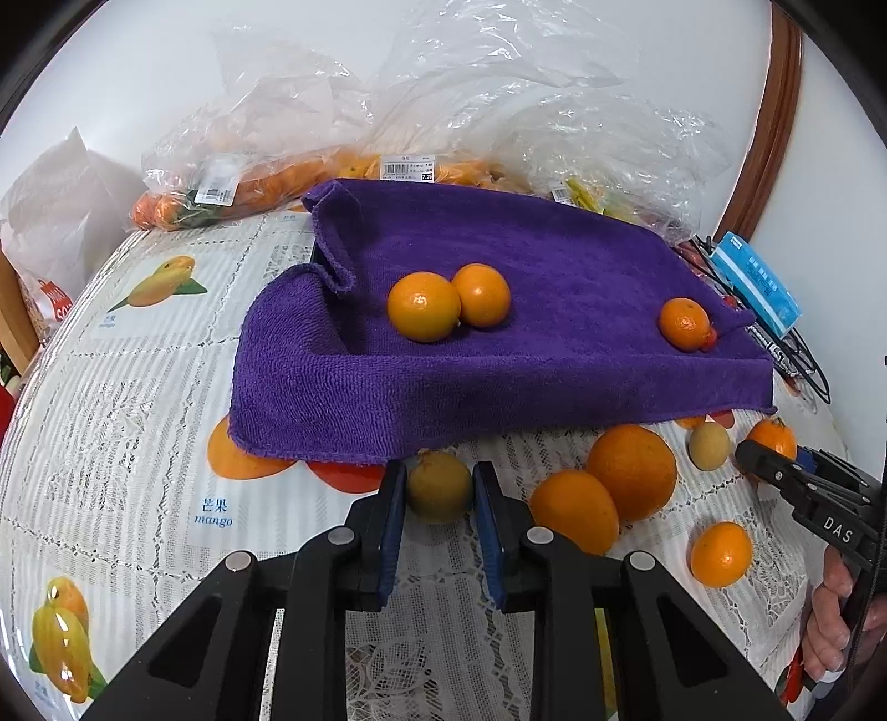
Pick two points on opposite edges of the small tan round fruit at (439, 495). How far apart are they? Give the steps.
True span ≈ 2.4 cm
Edges: (439, 451), (439, 523)
Span in the image = 523 − 451 = 72 px
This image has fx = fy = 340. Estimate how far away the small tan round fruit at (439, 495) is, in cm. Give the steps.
Depth = focal length × true span ÷ span in the image = 340 × 2.4 ÷ 72 = 11.3 cm
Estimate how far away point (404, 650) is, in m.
0.085
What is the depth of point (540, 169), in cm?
27.9
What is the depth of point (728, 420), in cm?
17.9
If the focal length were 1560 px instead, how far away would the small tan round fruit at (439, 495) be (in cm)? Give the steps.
Depth = focal length × true span ÷ span in the image = 1560 × 2.4 ÷ 72 = 52.0 cm
